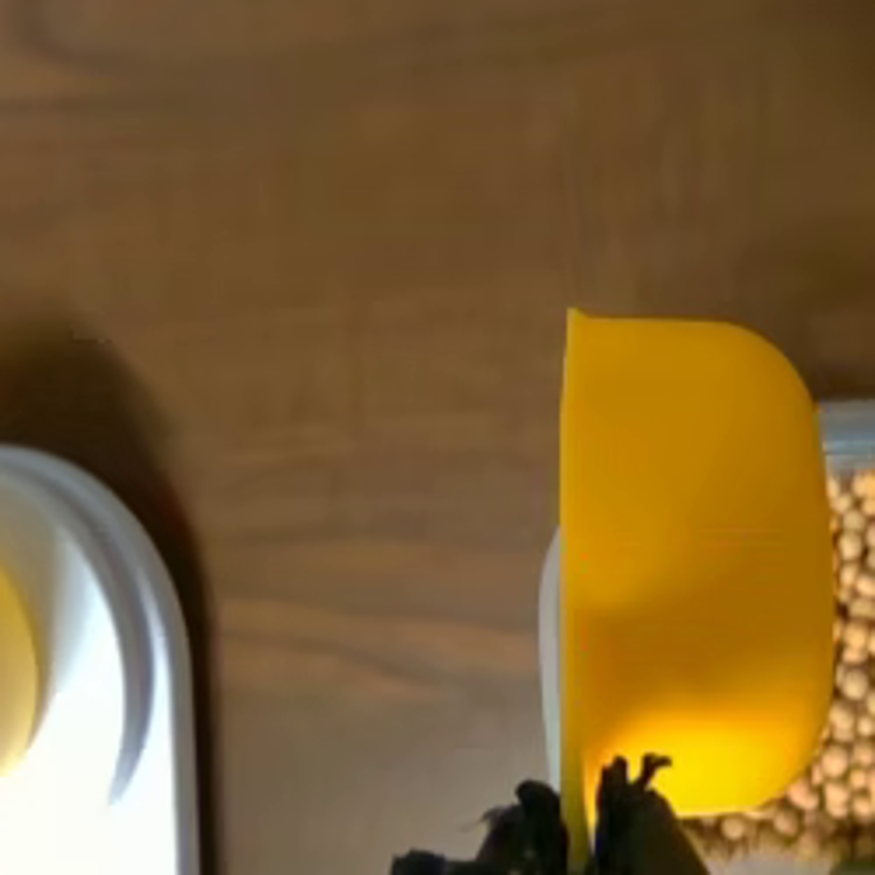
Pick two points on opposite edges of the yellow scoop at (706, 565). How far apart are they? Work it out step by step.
Actual size ≈ 2.6 cm
Endpoints: (565, 565), (827, 565)
Size in pixels = 827 - 565 = 262 px
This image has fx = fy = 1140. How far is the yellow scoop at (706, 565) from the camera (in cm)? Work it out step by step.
Depth = focal length * actual size / size in pixels = 1140 * 2.6 / 262 = 11.3 cm
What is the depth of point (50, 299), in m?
0.405
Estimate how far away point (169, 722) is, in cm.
36.6
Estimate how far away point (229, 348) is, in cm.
38.1
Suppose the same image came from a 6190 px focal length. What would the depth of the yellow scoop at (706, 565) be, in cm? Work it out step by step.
Depth = focal length * actual size / size in pixels = 6190 * 2.6 / 262 = 61.4 cm
